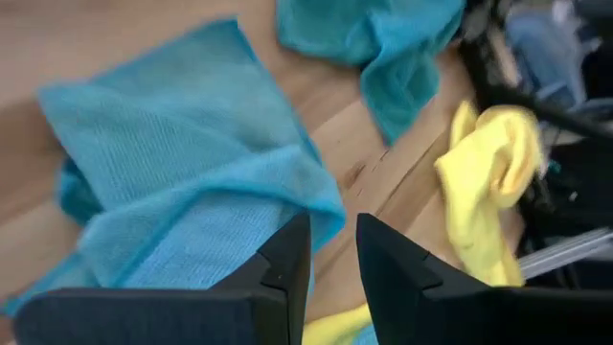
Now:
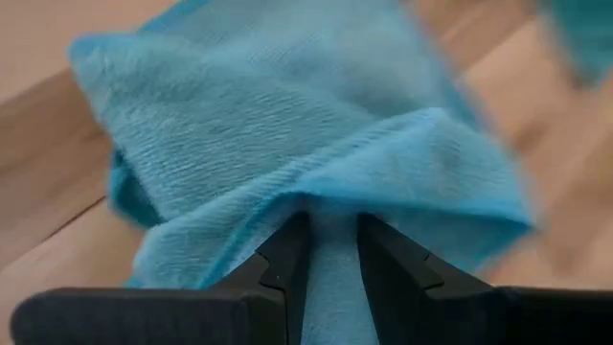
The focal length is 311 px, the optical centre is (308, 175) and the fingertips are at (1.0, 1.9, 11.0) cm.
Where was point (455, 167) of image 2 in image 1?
[306, 180]
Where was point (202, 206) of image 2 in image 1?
[138, 199]
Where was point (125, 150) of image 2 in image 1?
[78, 161]
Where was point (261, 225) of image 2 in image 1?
[185, 213]
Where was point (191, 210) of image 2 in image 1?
[129, 202]
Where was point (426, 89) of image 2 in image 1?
[287, 138]
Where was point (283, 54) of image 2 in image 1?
[193, 107]
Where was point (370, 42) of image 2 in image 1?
[252, 108]
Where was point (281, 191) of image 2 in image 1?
[202, 188]
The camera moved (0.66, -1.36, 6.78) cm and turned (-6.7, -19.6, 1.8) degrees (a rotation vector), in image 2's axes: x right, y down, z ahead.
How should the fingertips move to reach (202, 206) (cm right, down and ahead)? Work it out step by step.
Match in image 1: (138, 199)
Lens distortion: small
With the camera's turn undone = (138, 199) rotated by (6.7, 19.6, -1.8) degrees = (259, 165)
Shift in x = 259 − 202 = 57 px
Pixels from centre = 259 − 308 = -49 px
Depth = (focal length × move right − pixels from centre × move ahead) / shift = (311 × 0.66 − (-49) × 6.78) / 57 = (205.26 − (-332.22)) / 57 = 537.48 / 57 = 9.4 cm
Right of the camera = (x − centre x) × depth / focal length = (202 − 308) × 9.4 / 311 = -3.2 cm
Down from the camera = (y − centre y) × depth / focal length = (206 − 175) × 9.4 / 311 = 0.9 cm
Offset = (right, down, depth) − fingertips = (-3.2, 0.9, 9.4) − (1.0, 1.9, 11.0) = (-4.2, -1.0, -1.6) cm
If I closed now, would that point be between the fingertips? maybe
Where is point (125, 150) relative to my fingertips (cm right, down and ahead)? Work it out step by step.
Match in image 1: (78, 161)
Lens distortion: small
With the camera's turn undone = (78, 161) rotated by (6.7, 19.6, -1.8) degrees = (212, 134)
Shift in x = 212 − 125 = 87 px
Pixels from centre = 212 − 308 = -96 px
Depth = (focal length × move right − pixels from centre × move ahead) / shift = (311 × 0.66 − (-96) × 6.78) / 87 = (205.26 − (-650.88)) / 87 = 856.14 / 87 = 9.8 cm
Right of the camera = (x − centre x) × depth / focal length = (125 − 308) × 9.8 / 311 = -5.8 cm
Down from the camera = (y − centre y) × depth / focal length = (150 − 175) × 9.8 / 311 = -0.8 cm
Offset = (right, down, depth) − fingertips = (-5.8, -0.8, 9.8) − (1.0, 1.9, 11.0) = (-6.8, -2.7, -1.2) cm
If I closed now, would that point be between the fingertips? no
